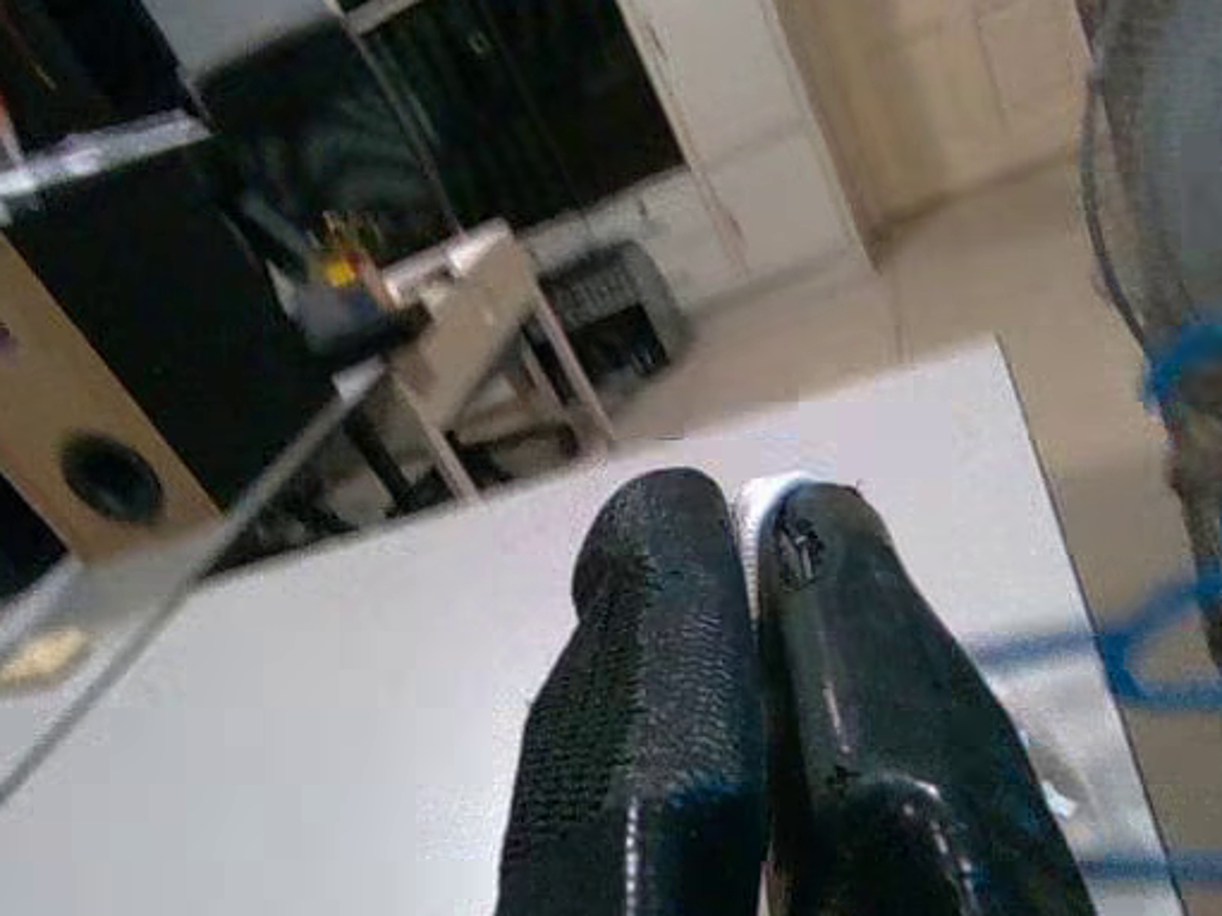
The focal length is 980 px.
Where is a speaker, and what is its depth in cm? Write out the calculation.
Location: (111, 345)
Opposite edges: (21, 198), (192, 524)
Size in the image = √((192 - 21)² + (524 - 198)²) = 368 px
Physical size ≈ 34.1 cm
Depth = focal length · physical size / size in the image = 980 · 34.1 / 368 = 90.8 cm
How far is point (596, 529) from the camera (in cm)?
8.8
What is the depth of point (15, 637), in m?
0.965
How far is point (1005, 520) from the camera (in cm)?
46.6
